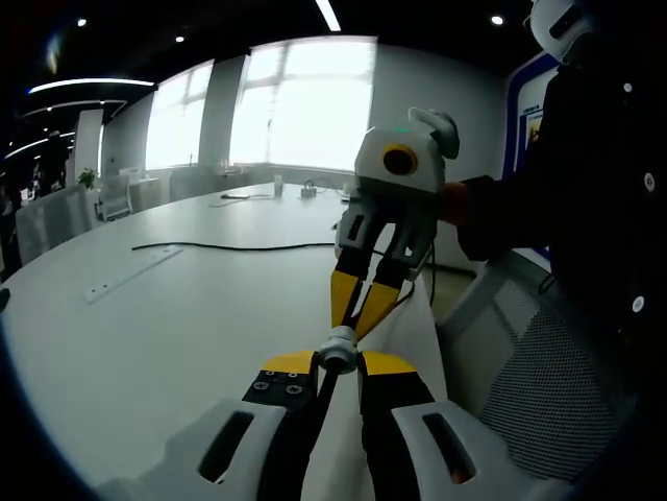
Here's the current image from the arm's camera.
1. Give me the depth of pixel (183,193).
[a] 459.3 cm
[b] 250.8 cm
b
2. Give me the depth of pixel (237,412).
[a] 23.2 cm
[b] 10.9 cm
[c] 5.1 cm
[d] 2.4 cm
c
3. Give me the depth of pixel (349,221).
[a] 18.9 cm
[b] 11.8 cm
a
